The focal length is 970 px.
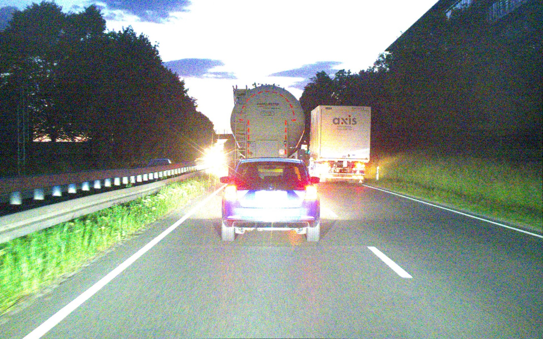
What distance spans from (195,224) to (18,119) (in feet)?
132

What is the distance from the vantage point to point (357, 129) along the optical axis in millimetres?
46923

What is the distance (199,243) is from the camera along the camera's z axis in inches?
638

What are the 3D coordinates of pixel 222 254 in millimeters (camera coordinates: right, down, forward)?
(-720, 1324, 14653)

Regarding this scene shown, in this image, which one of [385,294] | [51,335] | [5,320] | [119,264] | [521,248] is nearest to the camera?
[51,335]

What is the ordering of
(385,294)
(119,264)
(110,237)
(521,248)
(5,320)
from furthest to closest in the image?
1. (521,248)
2. (110,237)
3. (119,264)
4. (385,294)
5. (5,320)

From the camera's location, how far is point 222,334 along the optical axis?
8.20 metres

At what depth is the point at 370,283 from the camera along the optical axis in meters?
11.5

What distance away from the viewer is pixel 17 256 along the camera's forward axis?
10.8 meters

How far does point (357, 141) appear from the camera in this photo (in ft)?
154

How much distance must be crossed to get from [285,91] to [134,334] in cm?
2343

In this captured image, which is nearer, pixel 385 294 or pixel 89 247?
pixel 385 294

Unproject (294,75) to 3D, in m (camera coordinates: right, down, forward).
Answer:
(0.80, -2.89, 31.04)

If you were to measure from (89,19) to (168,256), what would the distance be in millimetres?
67603

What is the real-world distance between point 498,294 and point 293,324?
3108mm

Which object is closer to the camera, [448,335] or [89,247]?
[448,335]

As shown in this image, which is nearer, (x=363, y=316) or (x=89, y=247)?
(x=363, y=316)

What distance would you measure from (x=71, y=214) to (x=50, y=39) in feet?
201

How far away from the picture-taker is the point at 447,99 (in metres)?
77.1

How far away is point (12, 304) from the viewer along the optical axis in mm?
9116

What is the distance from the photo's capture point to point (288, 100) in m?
31.2

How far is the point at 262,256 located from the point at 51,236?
11.0ft

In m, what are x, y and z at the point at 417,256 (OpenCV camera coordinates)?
(2.21, 1.35, 14.53)
